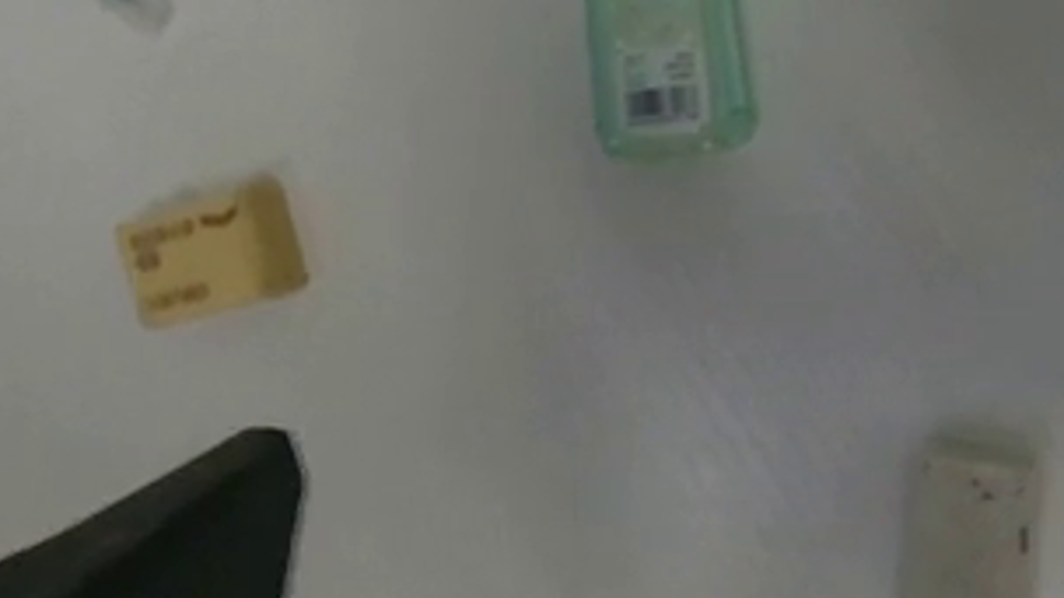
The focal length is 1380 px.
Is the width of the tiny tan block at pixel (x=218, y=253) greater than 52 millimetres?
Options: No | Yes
No
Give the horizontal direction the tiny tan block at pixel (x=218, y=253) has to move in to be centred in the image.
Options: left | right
right
